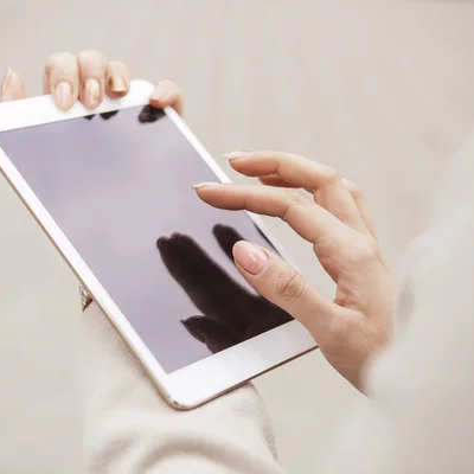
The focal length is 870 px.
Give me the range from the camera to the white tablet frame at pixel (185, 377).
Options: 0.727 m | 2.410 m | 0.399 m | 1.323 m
0.399 m
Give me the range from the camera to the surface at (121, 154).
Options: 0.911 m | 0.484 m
0.484 m
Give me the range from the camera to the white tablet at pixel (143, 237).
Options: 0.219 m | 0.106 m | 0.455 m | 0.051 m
0.455 m
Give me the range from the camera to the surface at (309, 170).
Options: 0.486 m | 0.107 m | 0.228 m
0.486 m
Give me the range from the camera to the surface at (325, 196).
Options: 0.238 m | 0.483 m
0.483 m
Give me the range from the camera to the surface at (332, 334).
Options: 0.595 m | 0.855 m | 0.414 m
0.414 m
